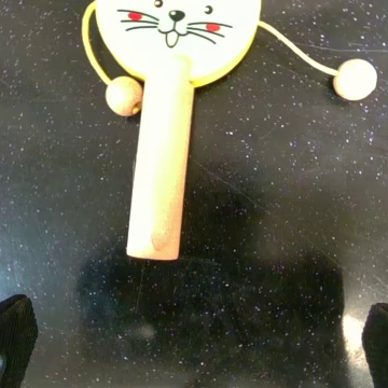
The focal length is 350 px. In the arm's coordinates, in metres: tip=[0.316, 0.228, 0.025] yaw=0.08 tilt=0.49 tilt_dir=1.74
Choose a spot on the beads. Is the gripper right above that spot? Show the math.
Beads: at (354, 77)
Where the gripper would land: (202, 292)
Gap right in the picture ≈ 0.043 m
Gap up in the picture ≈ 0.067 m
Picture right, in the arm's axes = (cos(yaw), sin(yaw)) = (cos(0.08), sin(0.08)) = (0.997, 0.080)
Picture up, in the arm's axes = (-sin(yaw), cos(yaw)) = (-0.080, 0.997)
Move = gap right × picture right + gap up × picture up = 0.043 × (0.997, 0.080) + 0.067 × (-0.080, 0.997) = (0.038, 0.070) m
New position = tip + move = (0.316, 0.228) + (0.038, 0.070) = (0.354, 0.298) m
Distance to move = √(0.038² + 0.070²) = 0.080 m
Lined up (within 0.02 m)? 0.080 ≥ 0.02, so no
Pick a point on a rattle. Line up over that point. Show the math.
Rattle: at (160, 162)
Where the gripper would land: (202, 292)
Gap right in the picture ≈ -0.013 m
Gap up in the picture ≈ 0.040 m
Picture right, in the arm's axes = (cos(yaw), sin(yaw)) = (cos(0.08), sin(0.08)) = (0.997, 0.080)
Picture up, in the arm's axes = (-sin(yaw), cos(yaw)) = (-0.080, 0.997)
Move = gap right × picture right + gap up × picture up = -0.013 × (0.997, 0.080) + 0.040 × (-0.080, 0.997) = (-0.016, 0.039) m
New position = tip + move = (0.316, 0.228) + (-0.016, 0.039) = (0.300, 0.267) m
Distance to move = √((-0.016)² + 0.039²) = 0.042 m
Lined up before the move (within 0.02 m)? 0.042 ≥ 0.02, so no
